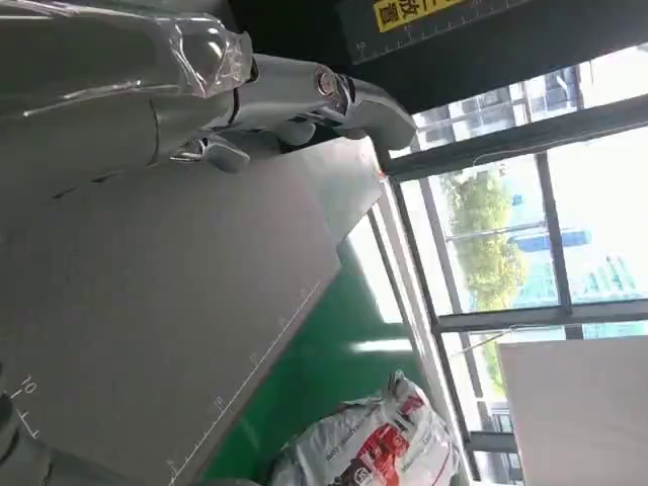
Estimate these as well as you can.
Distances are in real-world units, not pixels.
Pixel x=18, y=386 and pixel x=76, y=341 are 31 mm apart.
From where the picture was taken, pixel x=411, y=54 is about 338 mm away.
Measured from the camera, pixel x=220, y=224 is 320 mm away.
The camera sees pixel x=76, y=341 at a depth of 189 mm.
